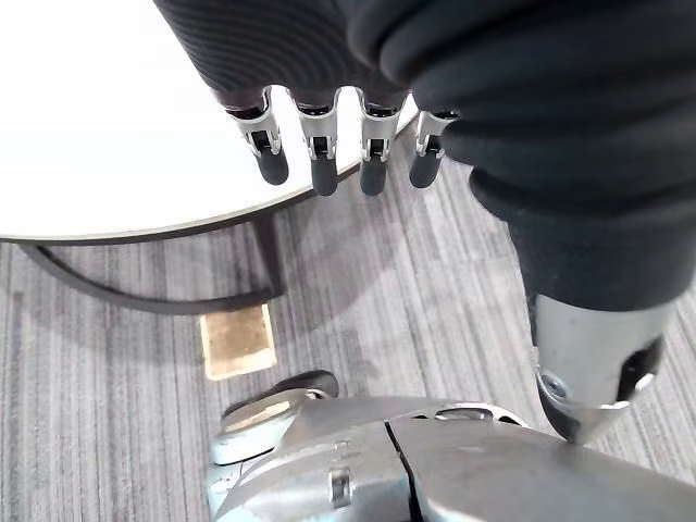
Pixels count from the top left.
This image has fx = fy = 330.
distance camera the spot at pixel (389, 141)
Tell me briefly.
In this image, the depth of the spot at pixel (389, 141) is roughly 164mm.
Is the spot at pixel (187, 390) nearer than 1300mm to the camera or not?
Yes.
Distance of the spot at pixel (536, 189) from the lens? Tell me briefly.
Measured from the camera, the spot at pixel (536, 189) is 62mm away.
If I'm looking through this camera, how far away is the spot at pixel (445, 494)? Tell me briefly.
Looking through the camera, the spot at pixel (445, 494) is about 96mm away.
